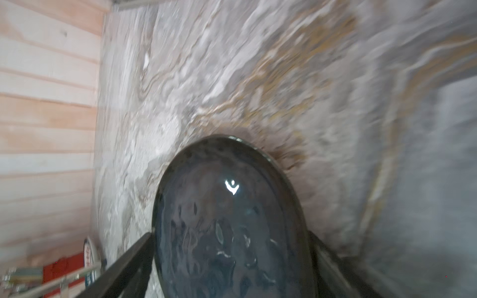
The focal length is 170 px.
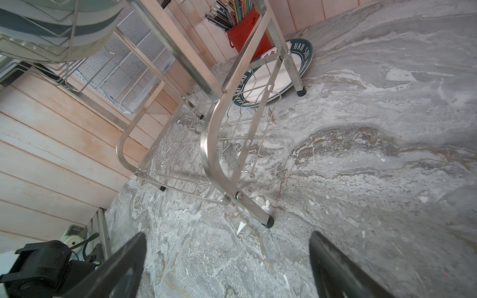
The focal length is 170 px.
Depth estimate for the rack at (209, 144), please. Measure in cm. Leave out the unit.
15.2
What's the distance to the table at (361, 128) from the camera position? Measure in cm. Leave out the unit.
21.7
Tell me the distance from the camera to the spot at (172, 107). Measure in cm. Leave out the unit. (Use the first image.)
19.5
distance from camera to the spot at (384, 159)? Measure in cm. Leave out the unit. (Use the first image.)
7.3
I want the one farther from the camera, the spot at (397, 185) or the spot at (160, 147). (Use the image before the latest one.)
spot at (160, 147)
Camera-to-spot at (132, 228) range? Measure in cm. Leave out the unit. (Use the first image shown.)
29.6
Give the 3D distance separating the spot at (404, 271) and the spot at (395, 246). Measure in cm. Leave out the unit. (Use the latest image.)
1.7
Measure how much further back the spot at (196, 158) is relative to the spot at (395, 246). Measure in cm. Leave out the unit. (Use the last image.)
27.7
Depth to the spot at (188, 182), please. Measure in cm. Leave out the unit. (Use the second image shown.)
38.7
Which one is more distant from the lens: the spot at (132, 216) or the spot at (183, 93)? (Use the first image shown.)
spot at (132, 216)
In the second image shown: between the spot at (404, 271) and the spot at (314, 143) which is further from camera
spot at (314, 143)
